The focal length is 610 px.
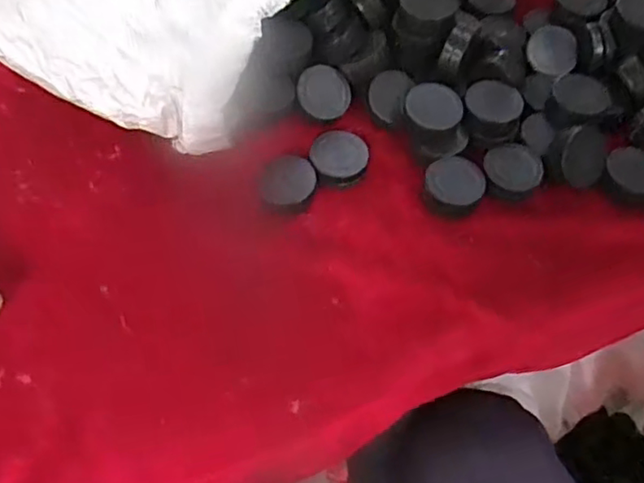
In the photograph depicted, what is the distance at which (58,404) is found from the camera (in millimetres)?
269

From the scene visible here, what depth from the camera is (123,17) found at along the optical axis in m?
0.316

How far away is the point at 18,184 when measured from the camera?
328mm

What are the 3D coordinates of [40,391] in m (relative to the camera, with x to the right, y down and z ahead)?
(-0.125, 0.067, 0.271)

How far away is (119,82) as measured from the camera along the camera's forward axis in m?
0.317

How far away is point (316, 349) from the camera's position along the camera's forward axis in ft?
0.959

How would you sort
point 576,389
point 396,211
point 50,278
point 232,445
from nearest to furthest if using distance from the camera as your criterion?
point 232,445 → point 50,278 → point 396,211 → point 576,389

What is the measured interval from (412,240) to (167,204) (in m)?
0.132

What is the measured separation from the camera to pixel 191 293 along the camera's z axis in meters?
0.302

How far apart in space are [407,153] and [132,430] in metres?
0.205

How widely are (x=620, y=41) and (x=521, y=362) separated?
20.9cm

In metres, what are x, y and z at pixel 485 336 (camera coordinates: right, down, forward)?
(0.083, 0.048, 0.308)

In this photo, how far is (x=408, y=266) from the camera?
0.317 meters

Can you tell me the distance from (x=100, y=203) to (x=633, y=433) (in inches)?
33.37

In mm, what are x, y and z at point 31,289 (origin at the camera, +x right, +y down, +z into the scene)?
(-140, 23, 295)

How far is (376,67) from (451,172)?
0.078 metres

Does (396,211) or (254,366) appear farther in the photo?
(396,211)

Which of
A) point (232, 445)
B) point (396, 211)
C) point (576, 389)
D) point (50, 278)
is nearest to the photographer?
point (232, 445)

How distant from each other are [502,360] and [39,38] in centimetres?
29.9

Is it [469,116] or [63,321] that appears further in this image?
[469,116]

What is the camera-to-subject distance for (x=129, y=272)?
1.004 feet

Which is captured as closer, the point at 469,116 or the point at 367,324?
the point at 367,324

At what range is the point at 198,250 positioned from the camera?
0.314 m
